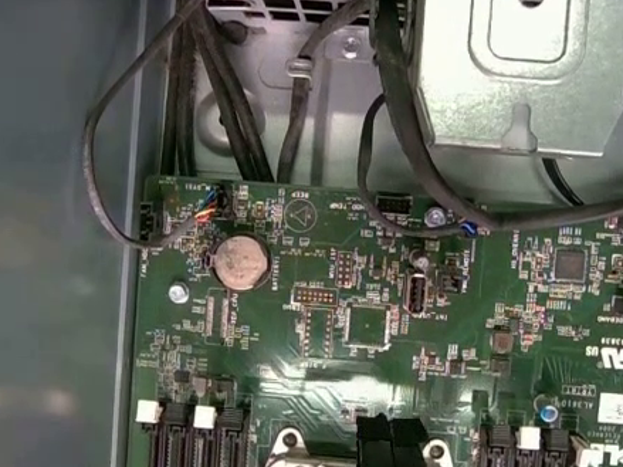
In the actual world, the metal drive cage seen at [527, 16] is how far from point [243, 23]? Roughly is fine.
129 mm.
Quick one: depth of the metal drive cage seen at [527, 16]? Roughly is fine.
122 mm.
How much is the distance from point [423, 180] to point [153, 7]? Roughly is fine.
127 mm.
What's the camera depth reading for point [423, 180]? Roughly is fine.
149 mm.
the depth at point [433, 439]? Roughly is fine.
211 mm.
